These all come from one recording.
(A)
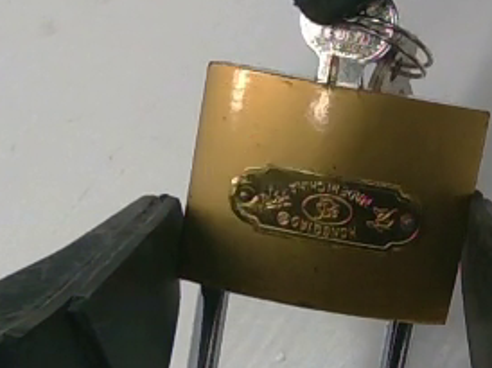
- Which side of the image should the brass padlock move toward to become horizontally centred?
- Left.
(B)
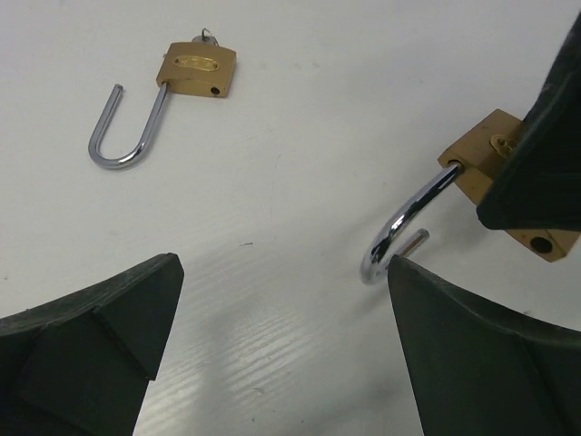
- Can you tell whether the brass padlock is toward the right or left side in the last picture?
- Left.
